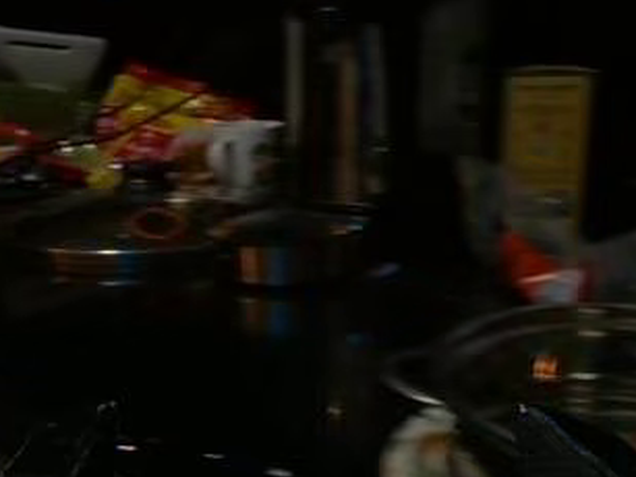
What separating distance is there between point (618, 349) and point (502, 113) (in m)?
0.391

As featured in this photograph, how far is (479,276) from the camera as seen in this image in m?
0.618

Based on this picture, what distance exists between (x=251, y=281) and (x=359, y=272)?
0.086 m

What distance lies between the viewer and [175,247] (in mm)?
672

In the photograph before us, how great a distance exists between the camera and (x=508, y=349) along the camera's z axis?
0.357 meters

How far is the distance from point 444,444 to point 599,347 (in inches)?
3.26

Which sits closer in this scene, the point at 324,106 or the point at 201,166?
the point at 324,106

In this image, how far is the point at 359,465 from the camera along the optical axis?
0.342 metres

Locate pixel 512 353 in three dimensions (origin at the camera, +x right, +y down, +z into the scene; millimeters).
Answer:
(80, 48, 357)

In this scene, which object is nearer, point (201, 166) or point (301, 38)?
point (301, 38)

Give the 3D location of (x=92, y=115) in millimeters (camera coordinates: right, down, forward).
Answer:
(-277, -151, 1022)

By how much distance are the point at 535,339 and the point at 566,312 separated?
2.0 cm

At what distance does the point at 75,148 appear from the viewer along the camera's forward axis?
38.26 inches

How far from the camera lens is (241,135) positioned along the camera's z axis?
3.081ft

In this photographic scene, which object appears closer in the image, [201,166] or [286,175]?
[286,175]

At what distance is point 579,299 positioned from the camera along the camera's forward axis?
50.8 cm

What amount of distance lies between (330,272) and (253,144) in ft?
1.121

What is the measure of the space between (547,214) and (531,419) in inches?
22.29

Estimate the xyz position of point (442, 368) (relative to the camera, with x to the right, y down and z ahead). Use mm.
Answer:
(49, 51, 336)

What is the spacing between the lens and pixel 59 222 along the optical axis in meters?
0.746

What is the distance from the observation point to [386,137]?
26.45 inches
